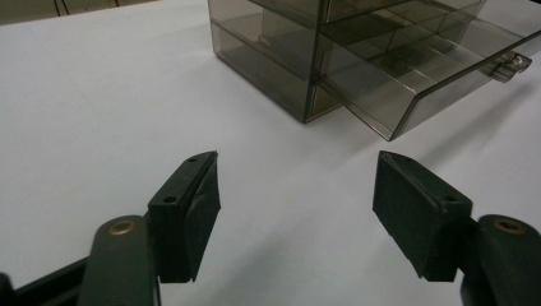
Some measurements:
Point (116, 166) is at a depth of 17.1 centimetres.
Seen from the camera, point (281, 184) lies at a depth of 16.8 centimetres.
Point (137, 130) is at a depth of 19.4 centimetres.
Measured from the camera, the farther of point (166, 32) and point (507, 149) is point (166, 32).
The straight-line distance between point (299, 175) and point (507, 149) is 15.6 centimetres.
In this image, the depth of point (299, 175) is roughly 17.4 centimetres.
Point (281, 184) and point (116, 166) are 10.3 centimetres apart.
